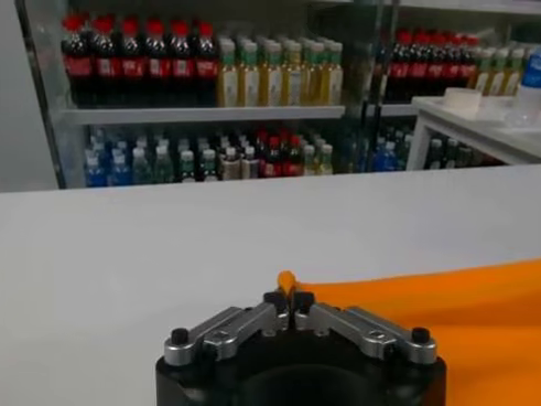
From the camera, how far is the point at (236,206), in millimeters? 442
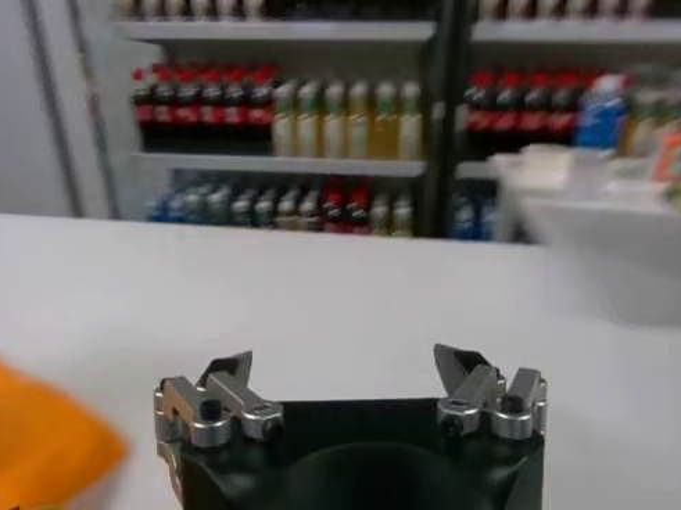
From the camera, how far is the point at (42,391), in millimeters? 335
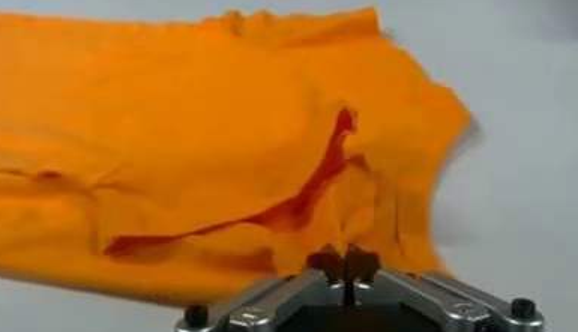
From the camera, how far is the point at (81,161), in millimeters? 323
